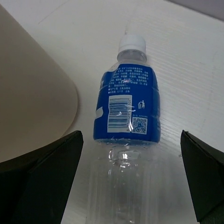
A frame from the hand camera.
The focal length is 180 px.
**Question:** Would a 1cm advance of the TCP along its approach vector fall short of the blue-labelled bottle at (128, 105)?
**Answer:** yes

